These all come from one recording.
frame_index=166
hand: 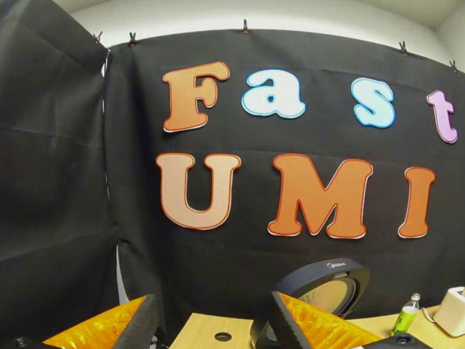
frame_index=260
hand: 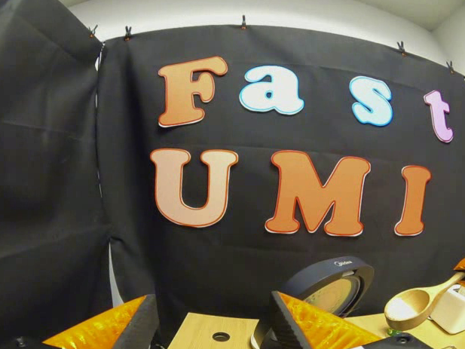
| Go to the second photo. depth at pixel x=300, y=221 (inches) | 31 |
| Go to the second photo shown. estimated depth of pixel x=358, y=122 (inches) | 31 |
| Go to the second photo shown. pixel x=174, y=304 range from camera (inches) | 36 |
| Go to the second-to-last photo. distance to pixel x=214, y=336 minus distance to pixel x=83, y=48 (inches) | -5 |
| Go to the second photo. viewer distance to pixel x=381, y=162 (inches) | 31 |
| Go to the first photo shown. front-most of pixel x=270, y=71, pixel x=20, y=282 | pixel x=20, y=282 |
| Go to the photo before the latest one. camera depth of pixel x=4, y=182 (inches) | 16 |
